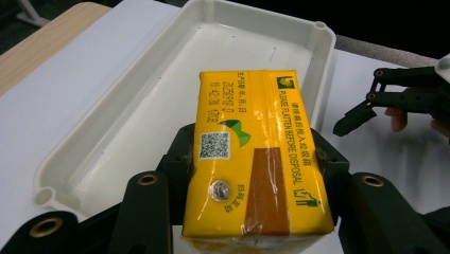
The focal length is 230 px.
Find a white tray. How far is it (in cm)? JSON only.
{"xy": [133, 111], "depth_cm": 26.8}
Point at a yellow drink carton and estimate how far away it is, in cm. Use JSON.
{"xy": [257, 159], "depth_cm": 7.9}
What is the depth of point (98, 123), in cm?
23.6
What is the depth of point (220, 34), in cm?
35.0
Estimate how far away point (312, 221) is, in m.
0.068
